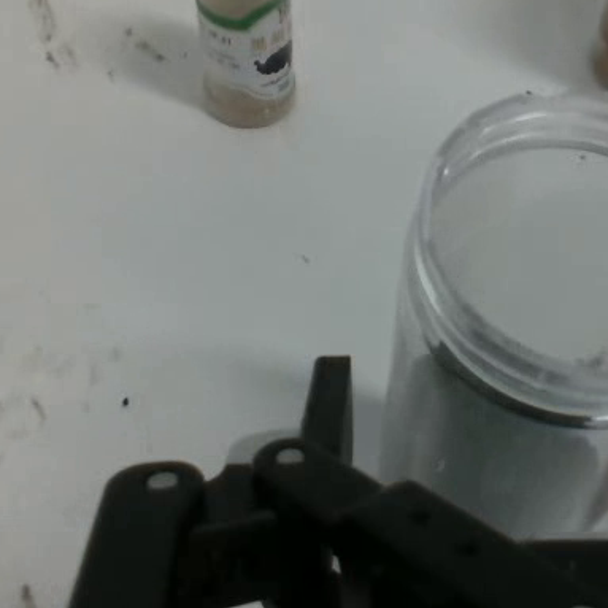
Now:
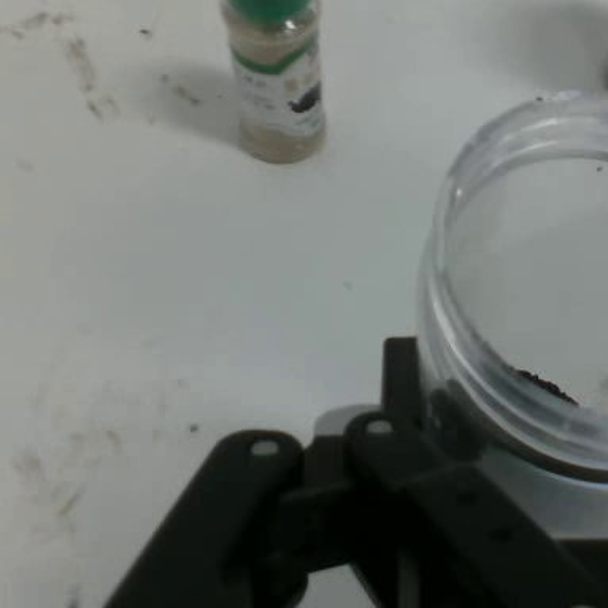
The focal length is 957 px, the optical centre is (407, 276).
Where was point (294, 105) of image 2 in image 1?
[261, 65]
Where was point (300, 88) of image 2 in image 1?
[269, 47]
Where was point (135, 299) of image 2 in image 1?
[78, 260]
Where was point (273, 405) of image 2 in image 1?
[217, 380]
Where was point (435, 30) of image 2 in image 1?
[418, 0]
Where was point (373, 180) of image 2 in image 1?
[341, 151]
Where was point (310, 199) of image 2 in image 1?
[273, 167]
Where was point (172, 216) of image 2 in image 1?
[125, 176]
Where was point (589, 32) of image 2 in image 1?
[579, 12]
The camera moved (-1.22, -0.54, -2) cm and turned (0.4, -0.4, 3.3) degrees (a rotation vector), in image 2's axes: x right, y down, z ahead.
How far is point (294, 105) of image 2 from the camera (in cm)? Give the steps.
In image 1: (261, 65)
Lens distortion: small
With the camera's turn undone = (261, 65) rotated by (-0.4, 0.4, -3.3) degrees = (256, 81)
Disparity in x = 256 − 294 = -38 px
Pixels from centre = 256 − 407 = -151 px
Depth = (focal length × move right − pixels from centre × move ahead) ÷ disparity = (957 × (-1.22) − (-151) × (-2)) ÷ (-38) = (-1167.54 − 302) ÷ (-38) = -1469.54 ÷ (-38) = 38.7 cm
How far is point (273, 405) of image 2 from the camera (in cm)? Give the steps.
In image 1: (217, 380)
Lens distortion: small
With the camera's turn undone = (217, 380) rotated by (-0.4, 0.4, -3.3) degrees = (230, 397)
Disparity in x = 230 − 273 = -43 px
Pixels from centre = 230 − 407 = -177 px
Depth = (focal length × move right − pixels from centre × move ahead) ÷ disparity = (957 × (-1.22) − (-177) × (-2)) ÷ (-43) = (-1167.54 − 354) ÷ (-43) = -1521.54 ÷ (-43) = 35.4 cm
